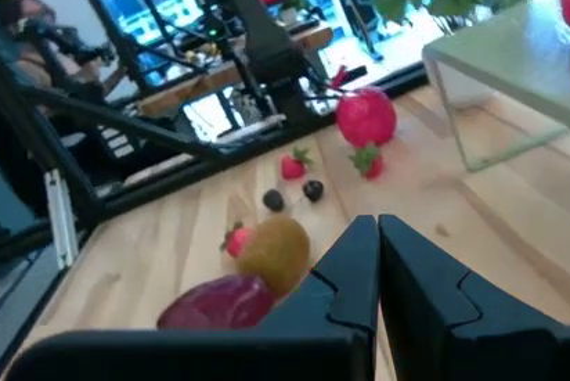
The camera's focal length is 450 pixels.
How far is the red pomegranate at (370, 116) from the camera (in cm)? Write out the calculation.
Real span ≈ 7.3 cm
Endpoints: (339, 127), (393, 109)
Span in the image = √((393 − 339)² + (127 − 109)²) = 57 px
Depth = focal length × real span / span in the image = 450 × 7.3 / 57 = 57.6 cm
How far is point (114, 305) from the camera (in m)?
0.477
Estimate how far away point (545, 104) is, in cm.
23.8
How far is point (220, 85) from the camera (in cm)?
170.2
